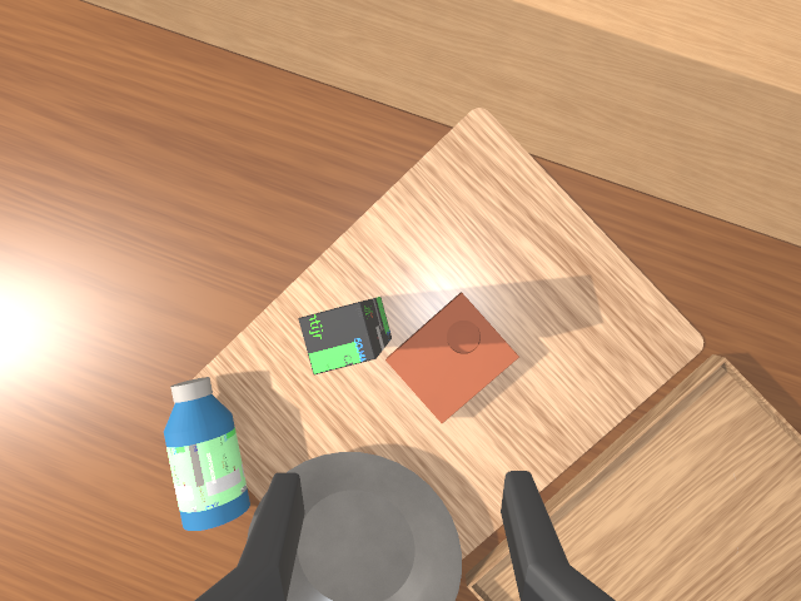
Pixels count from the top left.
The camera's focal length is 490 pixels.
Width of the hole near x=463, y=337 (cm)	3
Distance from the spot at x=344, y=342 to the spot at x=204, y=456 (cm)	17
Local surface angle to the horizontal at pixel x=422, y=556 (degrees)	24
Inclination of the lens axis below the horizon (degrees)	86
